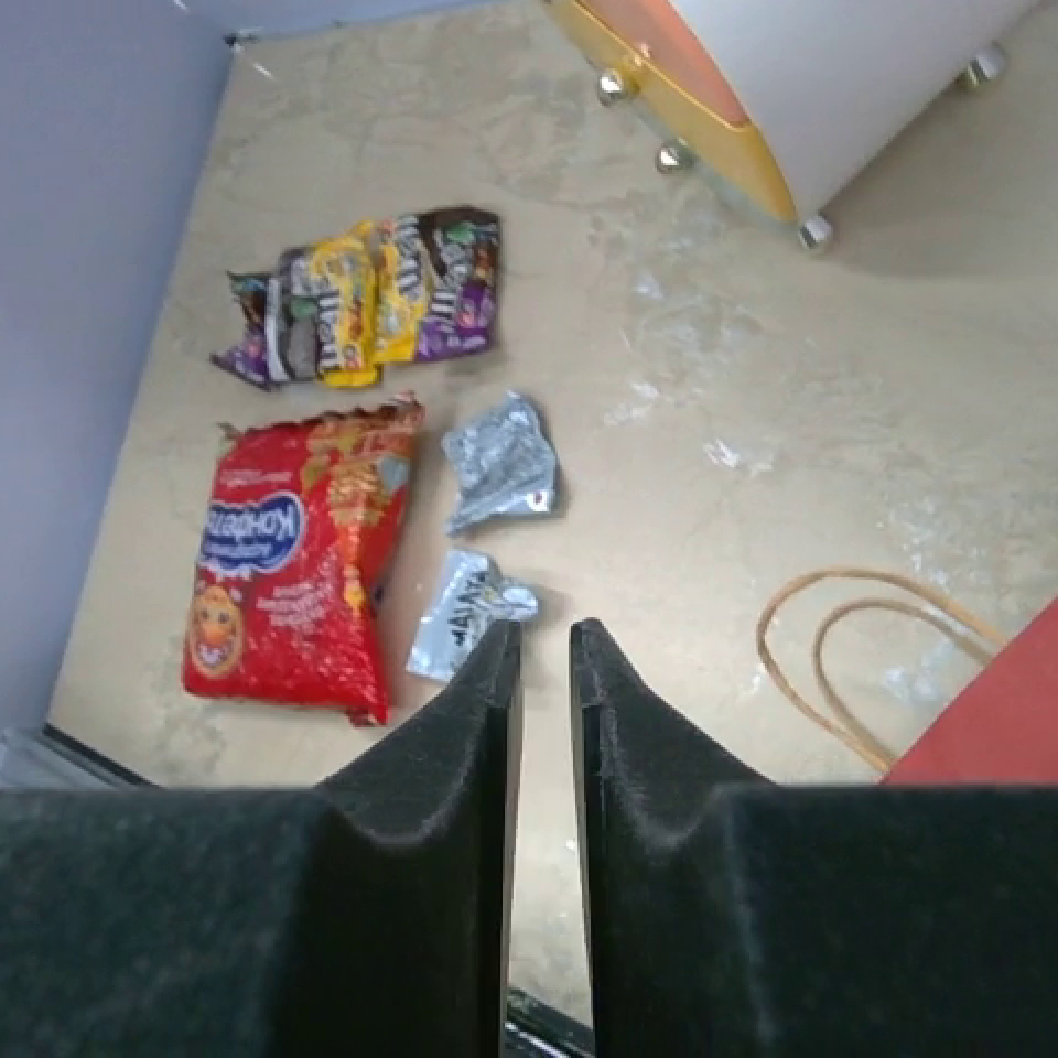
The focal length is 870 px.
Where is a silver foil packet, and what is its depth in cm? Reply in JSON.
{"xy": [501, 457], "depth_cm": 60.1}
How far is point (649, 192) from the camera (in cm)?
59.2
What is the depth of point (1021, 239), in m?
0.467
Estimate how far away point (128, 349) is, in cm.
86.7
